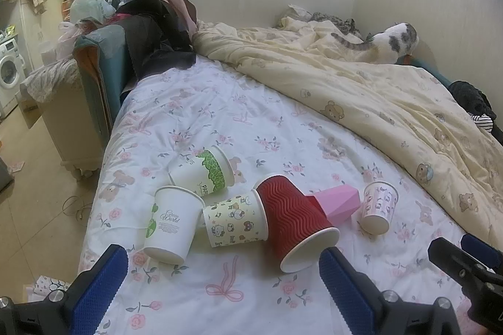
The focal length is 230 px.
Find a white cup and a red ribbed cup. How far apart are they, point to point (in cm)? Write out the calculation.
White cup: at (177, 208), depth ≈ 26.3 cm
Red ribbed cup: at (295, 216), depth ≈ 25.7 cm
Offset in the image plane ≈ 14.0 cm
Depth offset = 26.3 − 25.7 = 0.6 cm
Distance = √(offset in the image plane² + depth offset²) = √(14.0² + 0.6²) = 14.0 cm
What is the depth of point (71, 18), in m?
0.685
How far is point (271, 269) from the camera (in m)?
0.277
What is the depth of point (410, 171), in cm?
39.4
